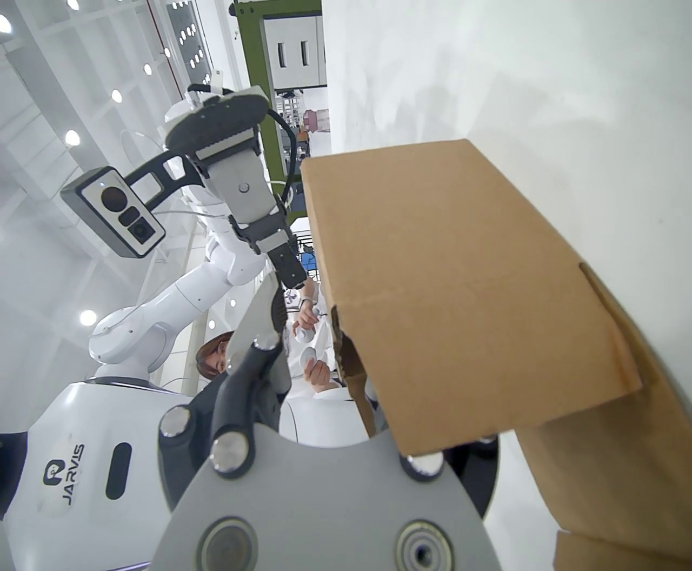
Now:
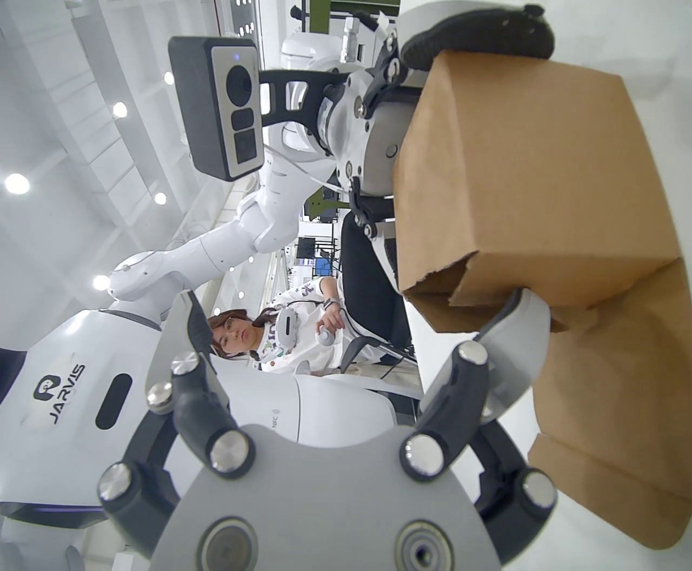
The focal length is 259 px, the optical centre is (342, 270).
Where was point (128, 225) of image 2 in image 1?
[103, 255]
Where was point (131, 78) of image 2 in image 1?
[78, 103]
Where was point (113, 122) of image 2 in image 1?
[67, 152]
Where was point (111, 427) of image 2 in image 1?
[121, 496]
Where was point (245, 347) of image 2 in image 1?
hidden
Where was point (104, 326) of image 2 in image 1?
[94, 399]
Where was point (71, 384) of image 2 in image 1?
[75, 465]
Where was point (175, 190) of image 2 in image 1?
hidden
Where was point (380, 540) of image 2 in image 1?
on the gripper
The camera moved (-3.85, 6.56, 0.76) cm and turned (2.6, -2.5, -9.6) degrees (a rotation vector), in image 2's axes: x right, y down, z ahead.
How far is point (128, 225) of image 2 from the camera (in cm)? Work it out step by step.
Match in image 1: (103, 255)
Lens distortion: too large to triangulate
Estimated depth: about 415.5 cm
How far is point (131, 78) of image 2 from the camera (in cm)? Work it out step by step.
Match in image 1: (78, 103)
Lens distortion: too large to triangulate
Estimated depth: about 380.3 cm
